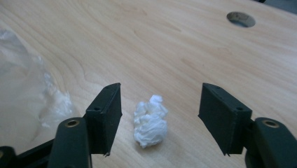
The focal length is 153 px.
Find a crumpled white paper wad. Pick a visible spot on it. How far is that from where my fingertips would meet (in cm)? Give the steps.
Where the fingertips would meet: at (160, 92), depth ≈ 11.2 cm
Crumpled white paper wad: at (151, 121), depth ≈ 12.9 cm
Ahead = object depth - fingertip depth = 12.9 - 11.2 = 1.7 cm
Right of the fingertips ≈ -0.7 cm
Down from the fingertips ≈ 2.5 cm
Distance = √(ahead² + right² + down²) = √(1.7² + (-0.7)² + 2.5²) = 3.1 cm
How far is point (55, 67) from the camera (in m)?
0.197
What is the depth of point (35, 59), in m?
0.185
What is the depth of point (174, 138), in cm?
14.9
